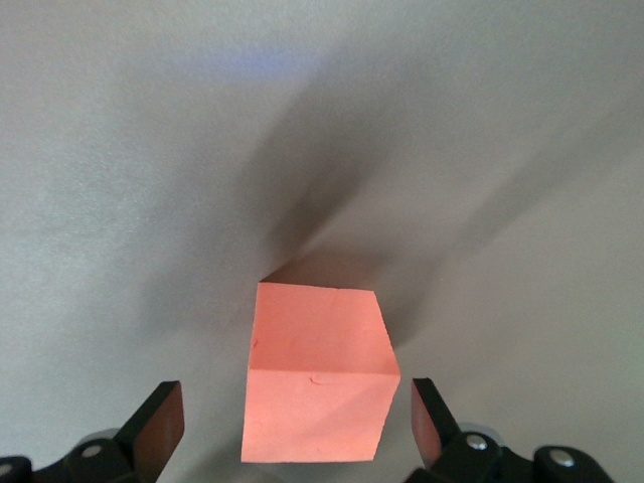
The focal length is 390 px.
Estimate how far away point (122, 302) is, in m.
0.200
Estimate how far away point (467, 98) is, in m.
0.162
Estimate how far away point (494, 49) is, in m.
0.153
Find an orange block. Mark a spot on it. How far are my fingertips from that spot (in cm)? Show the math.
Where the fingertips would meet: at (298, 384), depth ≈ 16.4 cm
Orange block: at (323, 381), depth ≈ 14.5 cm
Ahead = object depth − fingertip depth = 14.5 − 16.4 = -1.9 cm
Right of the fingertips ≈ 1.0 cm
Down from the fingertips ≈ -0.8 cm
Distance = √(ahead² + right² + down²) = √((-1.9)² + 1.0² + (-0.8)²) = 2.3 cm
